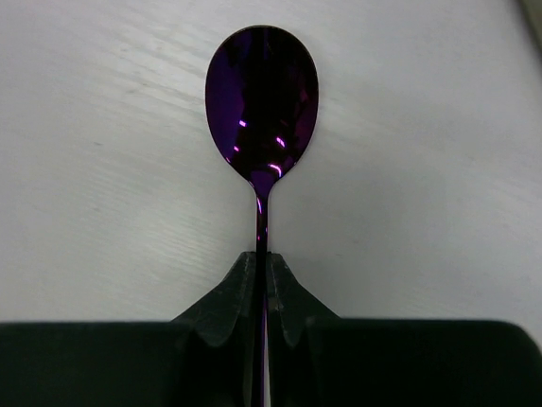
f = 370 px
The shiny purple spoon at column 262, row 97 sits 12.7 centimeters from the camera.
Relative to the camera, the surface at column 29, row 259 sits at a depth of 14.8 centimeters.
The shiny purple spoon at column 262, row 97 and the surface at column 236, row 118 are 1.1 centimeters apart.
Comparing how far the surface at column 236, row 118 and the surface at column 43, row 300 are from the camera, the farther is the surface at column 43, row 300.
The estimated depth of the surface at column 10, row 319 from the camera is 15.3 centimeters.
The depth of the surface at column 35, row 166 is 14.2 centimeters.
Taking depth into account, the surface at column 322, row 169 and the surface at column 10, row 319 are 14.4 centimeters apart.
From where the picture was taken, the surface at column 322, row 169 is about 14.2 centimeters away.
